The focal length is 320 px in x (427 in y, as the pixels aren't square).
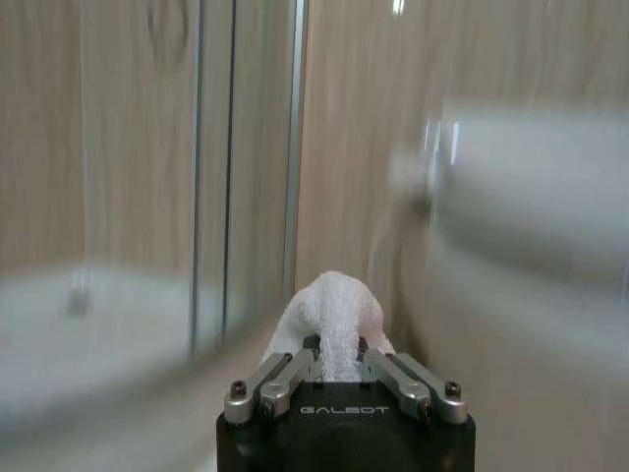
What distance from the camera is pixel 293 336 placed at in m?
0.21

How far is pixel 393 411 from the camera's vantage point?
12.8 centimetres
